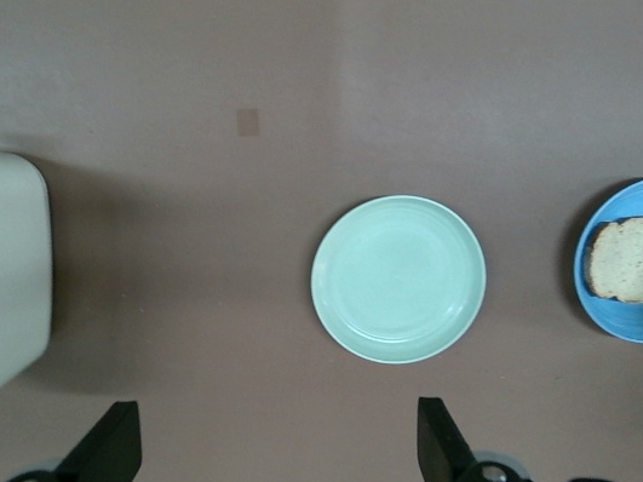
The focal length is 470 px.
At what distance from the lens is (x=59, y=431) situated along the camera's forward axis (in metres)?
0.582

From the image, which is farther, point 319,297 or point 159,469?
point 159,469

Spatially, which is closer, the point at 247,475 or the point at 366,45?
the point at 366,45

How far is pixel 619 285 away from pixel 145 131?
1.879 ft

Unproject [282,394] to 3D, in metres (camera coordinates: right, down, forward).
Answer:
(-0.048, 0.190, 0.583)

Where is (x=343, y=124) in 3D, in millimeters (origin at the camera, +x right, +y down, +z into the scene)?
(24, -131, 523)

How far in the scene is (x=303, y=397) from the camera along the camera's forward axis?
0.585 metres

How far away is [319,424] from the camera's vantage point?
592 millimetres

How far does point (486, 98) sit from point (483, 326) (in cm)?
26.8

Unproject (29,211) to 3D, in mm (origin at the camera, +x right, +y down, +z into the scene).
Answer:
(-302, -31, 475)

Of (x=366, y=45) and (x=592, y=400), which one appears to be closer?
(x=366, y=45)

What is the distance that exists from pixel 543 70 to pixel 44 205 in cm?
57.0

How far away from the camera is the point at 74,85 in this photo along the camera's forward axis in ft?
1.655

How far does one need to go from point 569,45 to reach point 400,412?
472 mm

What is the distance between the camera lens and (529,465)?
61.5cm

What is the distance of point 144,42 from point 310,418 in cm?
48.1

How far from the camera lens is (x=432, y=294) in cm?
55.8

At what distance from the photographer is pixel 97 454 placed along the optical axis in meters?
0.119

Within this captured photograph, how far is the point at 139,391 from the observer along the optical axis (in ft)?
1.888

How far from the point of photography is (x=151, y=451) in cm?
59.2

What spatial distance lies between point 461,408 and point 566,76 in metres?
0.413
